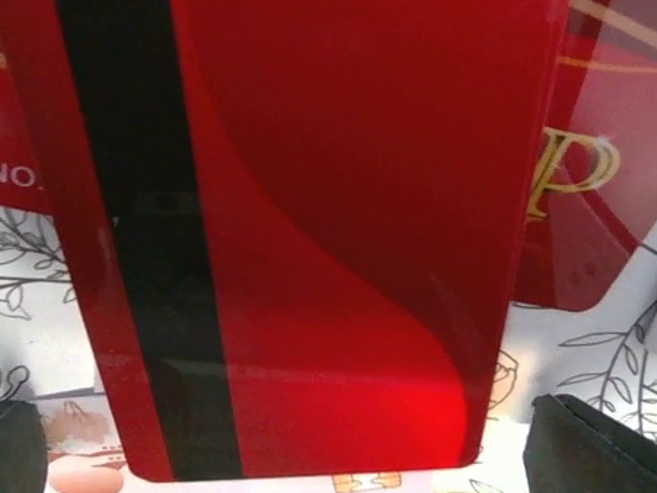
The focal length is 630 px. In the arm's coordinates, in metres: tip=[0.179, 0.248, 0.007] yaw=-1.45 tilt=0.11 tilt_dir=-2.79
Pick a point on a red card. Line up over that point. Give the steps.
Red card: pixel (270, 102)
Spot straight below the gripper: (292, 431)
Offset right in the image ~ -0.002 m
Offset up in the image ~ 0.054 m
Image right, in the arm's axes = (cos(yaw), sin(yaw)) = (cos(-1.45), sin(-1.45)) = (0.121, -0.993)
Image up, in the arm's axes = (-sin(yaw), cos(yaw)) = (0.993, 0.121)
Move = offset right * image right + offset up * image up = -0.002 * (0.121, -0.993) + 0.054 * (0.993, 0.121) = (0.053, 0.009) m
Target = tip + move = (0.179, 0.248) + (0.053, 0.009) = (0.232, 0.257) m
Length of the move = sqrt(0.053**2 + 0.009**2) = 0.054 m
Lined up already (within 0.02 m)? 0.054 >= 0.02, so no
